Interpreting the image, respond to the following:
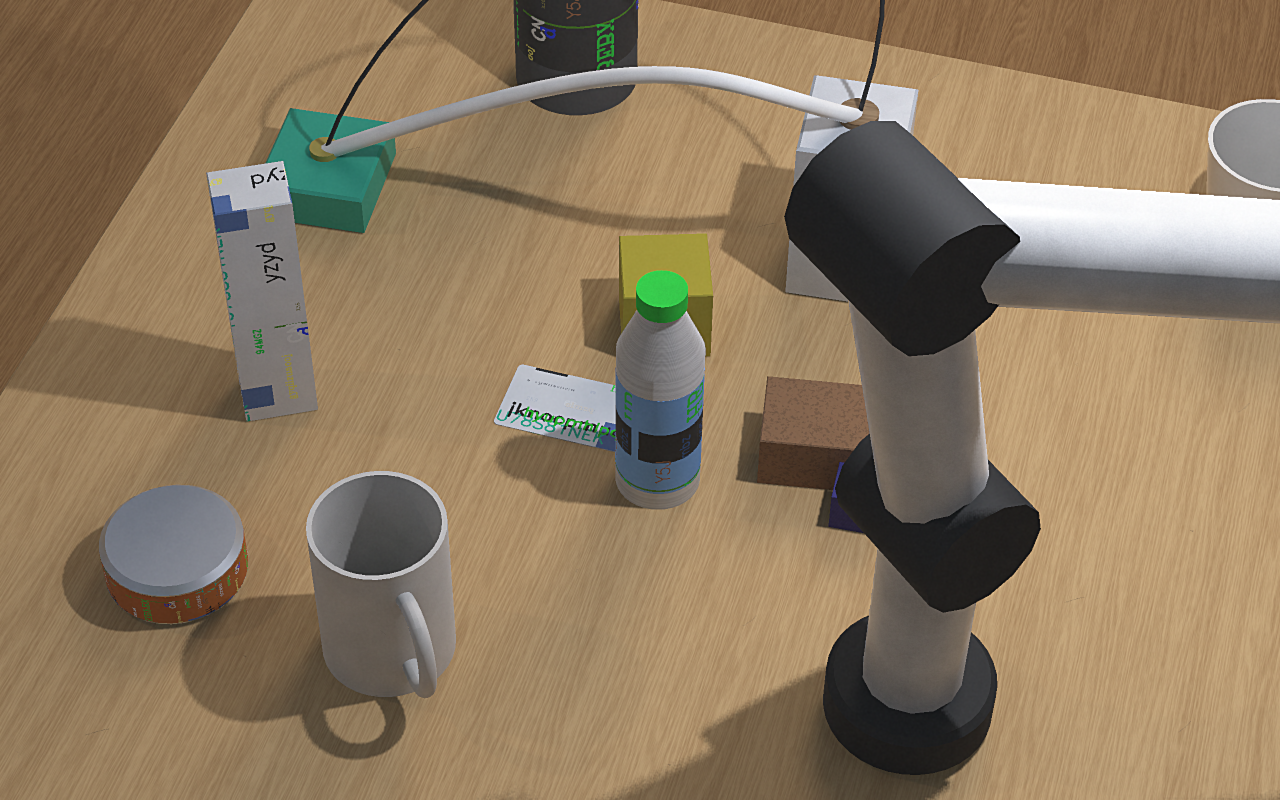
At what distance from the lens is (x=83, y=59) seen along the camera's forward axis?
290.7cm

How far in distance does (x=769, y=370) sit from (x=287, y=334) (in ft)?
1.025

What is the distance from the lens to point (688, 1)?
2989 mm

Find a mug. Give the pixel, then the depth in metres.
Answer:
(388, 611), 1.398 metres

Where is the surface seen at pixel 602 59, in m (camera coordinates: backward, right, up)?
(-1.765, -0.026, 0.238)

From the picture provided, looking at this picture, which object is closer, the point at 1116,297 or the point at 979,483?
the point at 1116,297

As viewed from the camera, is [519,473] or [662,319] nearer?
[662,319]

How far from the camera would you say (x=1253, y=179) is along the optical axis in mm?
1716

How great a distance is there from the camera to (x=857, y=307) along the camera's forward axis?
1.132 meters

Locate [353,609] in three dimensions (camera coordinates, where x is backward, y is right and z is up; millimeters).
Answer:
(-1398, -159, -116)

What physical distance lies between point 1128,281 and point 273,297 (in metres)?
0.588

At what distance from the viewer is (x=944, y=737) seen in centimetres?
140.1

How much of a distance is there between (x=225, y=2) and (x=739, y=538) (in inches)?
64.51

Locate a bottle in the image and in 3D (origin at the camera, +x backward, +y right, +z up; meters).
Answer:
(659, 396), at (-1.477, 0.011, 0.002)

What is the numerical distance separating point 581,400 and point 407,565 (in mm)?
189

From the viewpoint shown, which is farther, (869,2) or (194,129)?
(869,2)

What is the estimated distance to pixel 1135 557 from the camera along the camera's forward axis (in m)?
1.532

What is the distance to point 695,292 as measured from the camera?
1.600 metres

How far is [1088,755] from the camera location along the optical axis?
1434 millimetres
